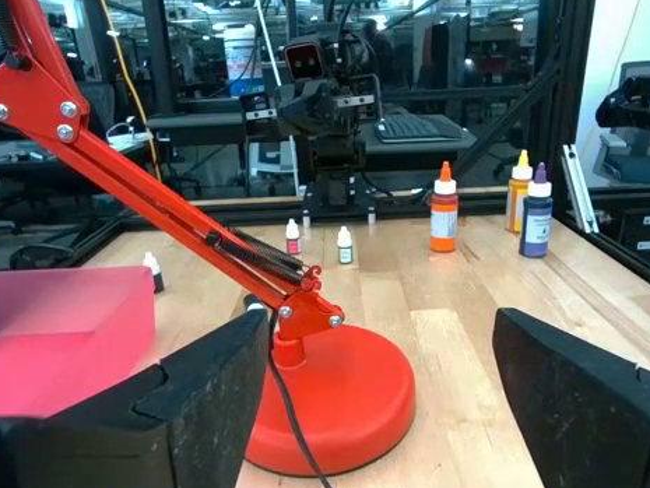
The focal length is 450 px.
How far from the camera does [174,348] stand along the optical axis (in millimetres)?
431

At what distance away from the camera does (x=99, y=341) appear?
353 millimetres

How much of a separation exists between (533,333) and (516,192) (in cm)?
61.7

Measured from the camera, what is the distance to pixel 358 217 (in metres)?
0.770

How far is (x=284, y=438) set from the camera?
0.284 metres

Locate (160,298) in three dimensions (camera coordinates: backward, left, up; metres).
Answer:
(-0.532, 0.190, -0.063)

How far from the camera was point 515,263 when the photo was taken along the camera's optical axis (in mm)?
573

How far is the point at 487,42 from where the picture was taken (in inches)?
125.37

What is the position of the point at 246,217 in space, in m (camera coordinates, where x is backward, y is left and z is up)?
(-0.786, 0.133, 0.045)

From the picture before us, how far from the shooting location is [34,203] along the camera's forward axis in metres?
3.305

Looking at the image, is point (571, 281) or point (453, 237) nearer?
point (571, 281)

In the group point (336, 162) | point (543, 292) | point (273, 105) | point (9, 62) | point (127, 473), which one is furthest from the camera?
point (336, 162)

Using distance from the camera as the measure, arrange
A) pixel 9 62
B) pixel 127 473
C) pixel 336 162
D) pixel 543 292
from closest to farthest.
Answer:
pixel 127 473
pixel 9 62
pixel 543 292
pixel 336 162

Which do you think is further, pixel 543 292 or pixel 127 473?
pixel 543 292

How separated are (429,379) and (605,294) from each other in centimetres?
26.0

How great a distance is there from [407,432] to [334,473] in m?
0.061

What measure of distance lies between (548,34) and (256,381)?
0.790 meters

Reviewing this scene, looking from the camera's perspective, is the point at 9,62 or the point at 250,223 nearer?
the point at 9,62

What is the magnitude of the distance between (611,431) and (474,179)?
82.3cm

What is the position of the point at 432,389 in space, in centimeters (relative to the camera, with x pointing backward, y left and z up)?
(-35.5, -8.6, -11.6)

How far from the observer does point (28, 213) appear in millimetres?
3325

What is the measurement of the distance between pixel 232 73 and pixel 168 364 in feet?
5.586

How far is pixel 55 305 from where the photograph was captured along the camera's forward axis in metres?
0.466
